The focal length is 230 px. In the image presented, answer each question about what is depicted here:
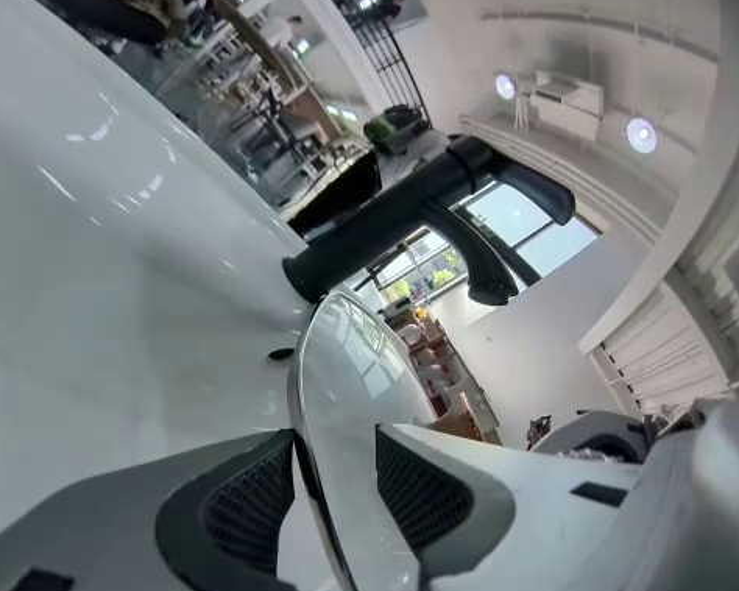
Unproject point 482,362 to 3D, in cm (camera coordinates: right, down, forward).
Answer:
(170.3, 97.7, 332.3)

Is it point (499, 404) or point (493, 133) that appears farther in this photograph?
point (493, 133)

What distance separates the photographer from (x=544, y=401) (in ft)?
8.97

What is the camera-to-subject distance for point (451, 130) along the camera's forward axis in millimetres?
5617

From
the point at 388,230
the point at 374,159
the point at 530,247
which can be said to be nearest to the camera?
the point at 388,230

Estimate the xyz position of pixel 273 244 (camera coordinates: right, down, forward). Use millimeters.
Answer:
(-64, -35, 148)

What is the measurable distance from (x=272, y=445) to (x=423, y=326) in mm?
3493

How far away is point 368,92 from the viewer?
14.477 feet

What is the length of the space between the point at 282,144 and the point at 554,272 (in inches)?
172.56

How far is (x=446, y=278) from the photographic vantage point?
458.2cm

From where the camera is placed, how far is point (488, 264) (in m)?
0.13

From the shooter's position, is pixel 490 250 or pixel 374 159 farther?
pixel 374 159

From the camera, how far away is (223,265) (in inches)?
4.52

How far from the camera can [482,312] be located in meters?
3.96

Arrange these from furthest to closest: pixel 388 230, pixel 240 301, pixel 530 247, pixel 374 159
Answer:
pixel 530 247, pixel 374 159, pixel 388 230, pixel 240 301

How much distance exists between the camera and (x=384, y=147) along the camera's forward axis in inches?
56.67

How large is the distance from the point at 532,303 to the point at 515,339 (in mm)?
658

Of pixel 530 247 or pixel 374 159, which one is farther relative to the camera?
pixel 530 247

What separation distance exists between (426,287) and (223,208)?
4690mm

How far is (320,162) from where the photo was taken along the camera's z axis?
271.8 centimetres

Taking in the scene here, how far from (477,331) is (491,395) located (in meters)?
1.00

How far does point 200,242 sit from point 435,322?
3.75m

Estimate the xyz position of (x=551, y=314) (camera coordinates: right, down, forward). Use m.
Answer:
(2.789, 0.253, 3.214)
